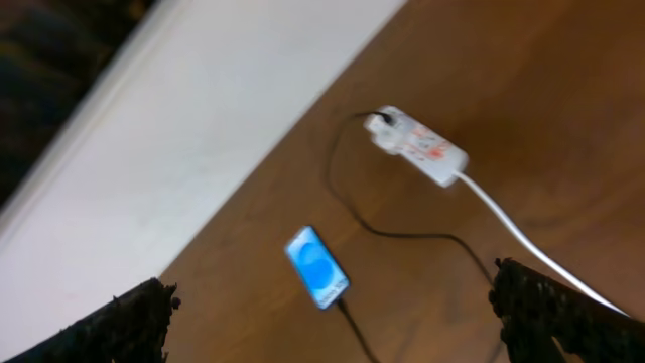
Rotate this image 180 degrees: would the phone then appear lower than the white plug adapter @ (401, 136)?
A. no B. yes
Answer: A. no
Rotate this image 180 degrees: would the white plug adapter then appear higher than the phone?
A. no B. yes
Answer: A. no
